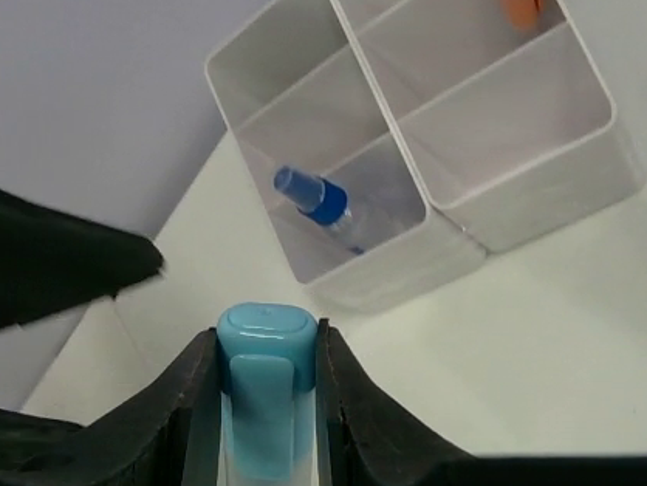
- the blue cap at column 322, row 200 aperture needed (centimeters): 2
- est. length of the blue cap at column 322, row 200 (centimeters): 4
